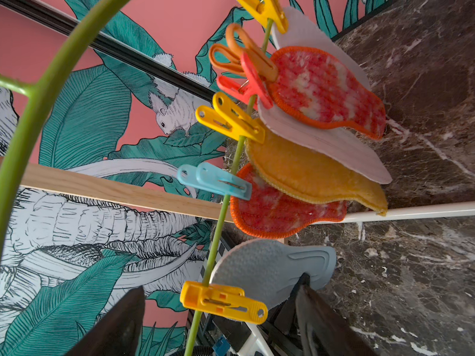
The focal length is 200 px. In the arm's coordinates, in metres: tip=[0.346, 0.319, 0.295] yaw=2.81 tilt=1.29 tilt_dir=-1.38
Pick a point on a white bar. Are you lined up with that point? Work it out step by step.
White bar: at (362, 218)
Where the gripper would land if lowered vertically: (442, 305)
Gap right in the image ≈ -0.035 m
Gap up in the image ≈ 0.099 m
Image right, in the arm's axes = (cos(yaw), sin(yaw)) = (cos(2.81), sin(2.81)) = (-0.946, 0.326)
Image up, in the arm's axes = (-sin(yaw), cos(yaw)) = (-0.326, -0.946)
Move = gap right · image right + gap up · image up = -0.035 · (-0.946, 0.326) + 0.099 · (-0.326, -0.946) = (0.001, -0.105) m
Target = tip + move = (0.346, 0.319) + (0.001, -0.105) = (0.347, 0.214) m
Distance to move = √(0.001² + (-0.105)²) = 0.105 m
Lined up (within 0.02 m)? 0.105 ≥ 0.02, so no
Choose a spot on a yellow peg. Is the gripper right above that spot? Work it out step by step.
Yellow peg: at (221, 300)
Where the gripper would land if lowered vertically: (442, 305)
Gap right in the image ≈ -0.028 m
Gap up in the image ≈ -0.001 m
Image right, in the arm's axes = (cos(yaw), sin(yaw)) = (cos(2.81), sin(2.81)) = (-0.946, 0.326)
Image up, in the arm's axes = (-sin(yaw), cos(yaw)) = (-0.326, -0.946)
Move = gap right · image right + gap up · image up = -0.028 · (-0.946, 0.326) + (-0.001) · (-0.326, -0.946) = (0.027, -0.008) m
Target = tip + move = (0.346, 0.319) + (0.027, -0.008) = (0.373, 0.311) m
Distance to move = √(0.027² + (-0.008)²) = 0.028 m
Lined up (within 0.02 m)? 0.028 ≥ 0.02, so no
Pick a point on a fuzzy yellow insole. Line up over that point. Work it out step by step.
Fuzzy yellow insole: at (297, 169)
Where the gripper would land if lowered vertically: (442, 305)
Gap right in the image ≈ 0.004 m
Gap up in the image ≈ 0.091 m
Image right, in the arm's axes = (cos(yaw), sin(yaw)) = (cos(2.81), sin(2.81)) = (-0.946, 0.326)
Image up, in the arm's axes = (-sin(yaw), cos(yaw)) = (-0.326, -0.946)
Move = gap right · image right + gap up · image up = 0.004 · (-0.946, 0.326) + 0.091 · (-0.326, -0.946) = (-0.033, -0.085) m
Target = tip + move = (0.346, 0.319) + (-0.033, -0.085) = (0.313, 0.234) m
Distance to move = √((-0.033)² + (-0.085)²) = 0.091 m
Already lined up (within 0.02 m)? 0.091 ≥ 0.02, so no
